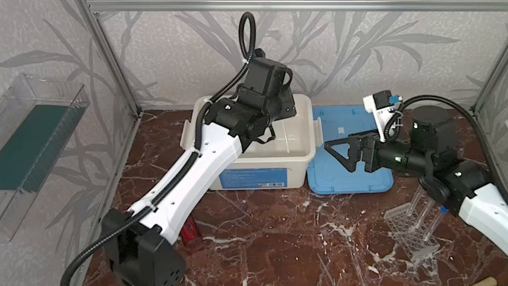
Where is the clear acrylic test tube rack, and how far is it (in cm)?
(415, 225), 93.8 cm
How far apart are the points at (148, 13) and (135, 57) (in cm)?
17.1
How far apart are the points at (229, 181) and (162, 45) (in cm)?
46.6
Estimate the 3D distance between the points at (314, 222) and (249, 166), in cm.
23.3
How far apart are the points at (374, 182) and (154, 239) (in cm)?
72.8
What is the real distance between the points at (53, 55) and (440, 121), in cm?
88.1
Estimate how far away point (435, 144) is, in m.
0.574
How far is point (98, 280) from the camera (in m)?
0.873
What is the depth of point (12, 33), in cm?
74.4
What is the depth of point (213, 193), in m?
1.022
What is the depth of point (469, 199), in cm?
53.1
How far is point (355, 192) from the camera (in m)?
1.020
